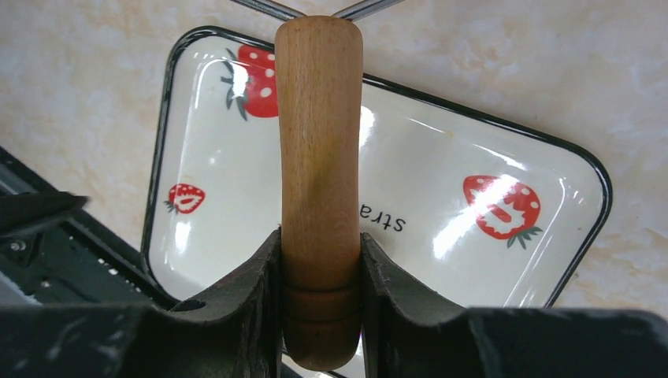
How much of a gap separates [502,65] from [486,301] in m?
0.185

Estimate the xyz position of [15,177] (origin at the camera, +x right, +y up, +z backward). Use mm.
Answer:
(-365, 16, -385)

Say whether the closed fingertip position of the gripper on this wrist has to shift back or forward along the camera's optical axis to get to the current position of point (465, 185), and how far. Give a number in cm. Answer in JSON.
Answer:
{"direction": "forward", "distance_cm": 11.2}

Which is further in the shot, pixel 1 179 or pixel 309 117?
pixel 1 179

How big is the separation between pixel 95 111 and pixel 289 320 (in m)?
0.335

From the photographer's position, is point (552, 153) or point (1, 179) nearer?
point (552, 153)

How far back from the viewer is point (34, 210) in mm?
130

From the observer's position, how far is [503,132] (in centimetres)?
23.9

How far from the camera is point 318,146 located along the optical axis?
0.340 feet

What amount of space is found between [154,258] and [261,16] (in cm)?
25.5

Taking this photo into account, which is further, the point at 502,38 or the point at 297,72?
the point at 502,38

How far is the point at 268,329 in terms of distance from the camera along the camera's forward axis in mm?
98

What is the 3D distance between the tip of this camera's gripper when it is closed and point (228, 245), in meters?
0.209

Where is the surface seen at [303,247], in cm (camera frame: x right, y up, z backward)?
(-1.0, -1.8, -11.0)

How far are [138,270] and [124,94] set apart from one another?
19.1 cm

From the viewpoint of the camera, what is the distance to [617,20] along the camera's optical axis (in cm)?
21.6

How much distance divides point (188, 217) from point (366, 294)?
0.887ft

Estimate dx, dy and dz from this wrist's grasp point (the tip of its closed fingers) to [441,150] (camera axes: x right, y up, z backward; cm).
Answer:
(8.6, 5.1, -11.0)

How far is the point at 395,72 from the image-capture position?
10.11 inches

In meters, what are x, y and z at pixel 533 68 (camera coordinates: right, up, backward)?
(0.138, 0.085, -0.234)

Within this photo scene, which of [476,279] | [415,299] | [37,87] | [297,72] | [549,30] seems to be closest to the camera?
[415,299]

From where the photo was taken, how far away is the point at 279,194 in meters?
0.303

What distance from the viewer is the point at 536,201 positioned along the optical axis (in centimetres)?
25.0

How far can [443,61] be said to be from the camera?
247 mm

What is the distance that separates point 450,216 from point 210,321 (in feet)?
0.797

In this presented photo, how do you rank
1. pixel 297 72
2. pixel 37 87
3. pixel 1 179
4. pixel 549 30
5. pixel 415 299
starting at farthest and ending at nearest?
1. pixel 1 179
2. pixel 37 87
3. pixel 549 30
4. pixel 297 72
5. pixel 415 299

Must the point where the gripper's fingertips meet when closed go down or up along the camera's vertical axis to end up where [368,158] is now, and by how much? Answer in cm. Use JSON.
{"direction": "up", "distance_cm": 4.7}
